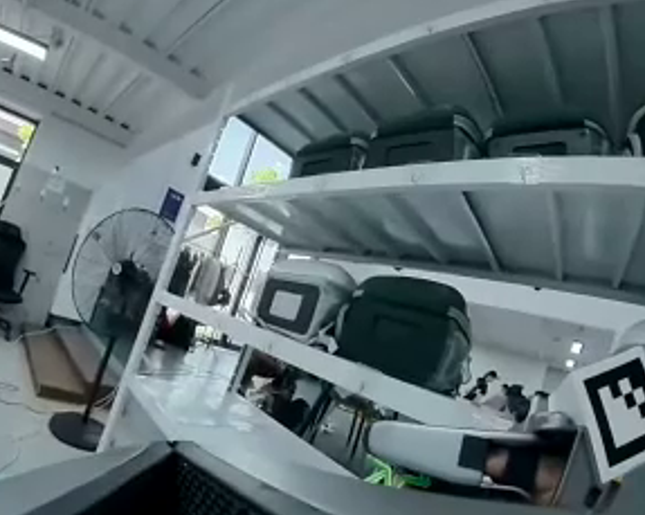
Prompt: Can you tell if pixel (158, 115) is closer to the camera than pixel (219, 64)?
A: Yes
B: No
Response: B

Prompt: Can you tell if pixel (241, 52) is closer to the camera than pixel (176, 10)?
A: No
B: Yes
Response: A

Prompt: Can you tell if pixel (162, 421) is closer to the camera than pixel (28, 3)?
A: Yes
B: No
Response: A

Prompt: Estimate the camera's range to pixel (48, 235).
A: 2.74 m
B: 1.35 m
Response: A

